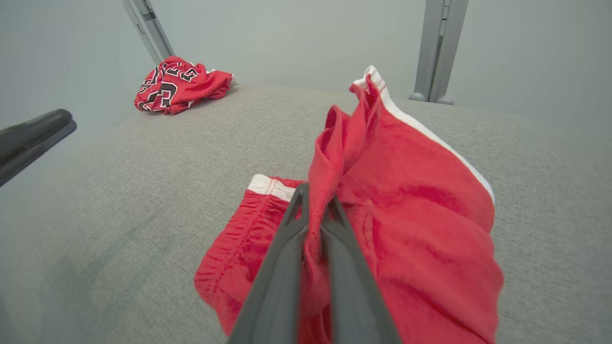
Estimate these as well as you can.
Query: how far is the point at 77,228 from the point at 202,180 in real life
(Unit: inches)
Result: 6.3
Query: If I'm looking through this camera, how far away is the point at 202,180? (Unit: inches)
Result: 10.9
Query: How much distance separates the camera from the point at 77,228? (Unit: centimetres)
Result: 26.9
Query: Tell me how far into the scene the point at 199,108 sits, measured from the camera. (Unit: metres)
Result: 0.435
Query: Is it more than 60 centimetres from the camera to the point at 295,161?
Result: no
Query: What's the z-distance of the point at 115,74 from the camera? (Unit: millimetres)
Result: 841
